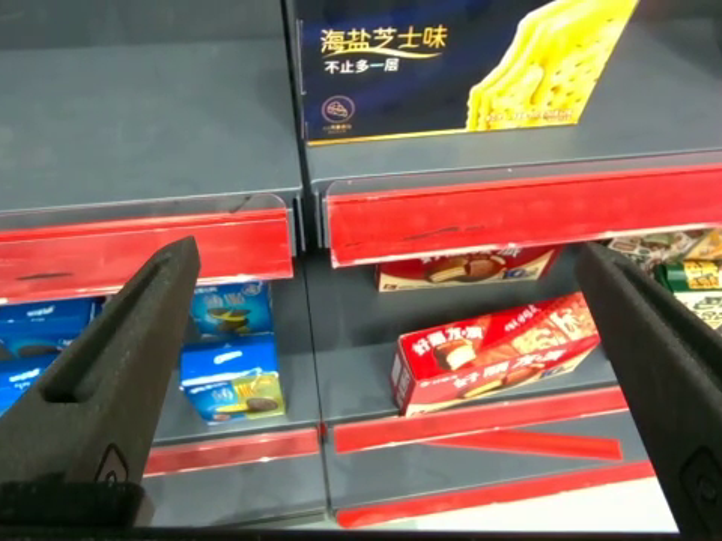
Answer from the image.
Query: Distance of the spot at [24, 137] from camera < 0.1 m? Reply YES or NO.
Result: NO
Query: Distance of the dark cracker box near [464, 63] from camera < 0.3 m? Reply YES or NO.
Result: YES
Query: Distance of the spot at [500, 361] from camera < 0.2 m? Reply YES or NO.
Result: NO
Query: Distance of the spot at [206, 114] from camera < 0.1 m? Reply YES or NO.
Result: NO
